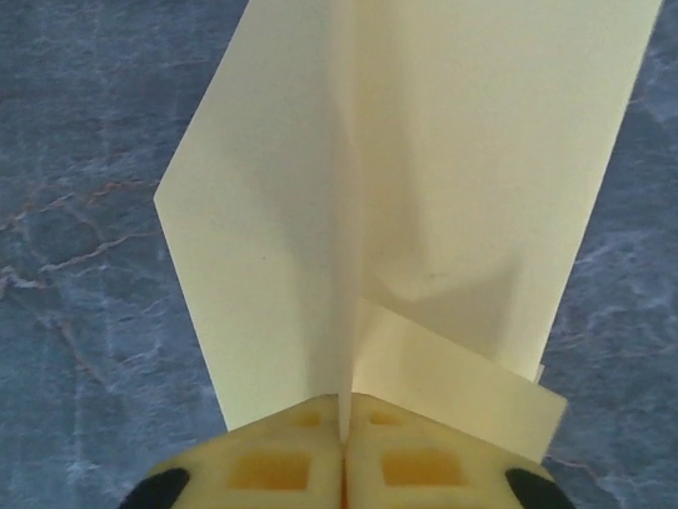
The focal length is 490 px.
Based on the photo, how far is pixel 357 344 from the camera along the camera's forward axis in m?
0.109

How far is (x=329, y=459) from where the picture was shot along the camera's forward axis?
2.67 inches

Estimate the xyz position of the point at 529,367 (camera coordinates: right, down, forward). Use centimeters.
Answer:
(4.0, 2.3, 10.2)

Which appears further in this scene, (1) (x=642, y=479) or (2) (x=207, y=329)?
(2) (x=207, y=329)

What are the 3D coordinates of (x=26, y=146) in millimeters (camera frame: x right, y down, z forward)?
(-88, -30, 137)

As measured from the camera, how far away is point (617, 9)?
0.350 feet

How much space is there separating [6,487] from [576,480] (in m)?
0.132

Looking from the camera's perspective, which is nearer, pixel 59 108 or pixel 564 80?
pixel 564 80

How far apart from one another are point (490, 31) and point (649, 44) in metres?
0.035

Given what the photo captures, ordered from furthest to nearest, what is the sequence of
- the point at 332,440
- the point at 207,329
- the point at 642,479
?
the point at 207,329 → the point at 642,479 → the point at 332,440

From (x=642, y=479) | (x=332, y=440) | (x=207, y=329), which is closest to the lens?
(x=332, y=440)

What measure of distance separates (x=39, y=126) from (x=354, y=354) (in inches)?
4.31

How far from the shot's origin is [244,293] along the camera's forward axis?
0.383 ft

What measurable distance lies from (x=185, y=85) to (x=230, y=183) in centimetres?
3.1

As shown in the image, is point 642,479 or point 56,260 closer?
point 642,479

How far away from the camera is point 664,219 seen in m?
0.100

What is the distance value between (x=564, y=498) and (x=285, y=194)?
0.083 m

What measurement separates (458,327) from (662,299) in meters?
0.041

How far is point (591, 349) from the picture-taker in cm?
10.0

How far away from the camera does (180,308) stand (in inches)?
4.72

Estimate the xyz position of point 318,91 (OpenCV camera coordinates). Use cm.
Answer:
(-0.5, -4.0, 11.9)

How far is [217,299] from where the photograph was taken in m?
0.118

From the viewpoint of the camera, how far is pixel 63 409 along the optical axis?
4.84 inches
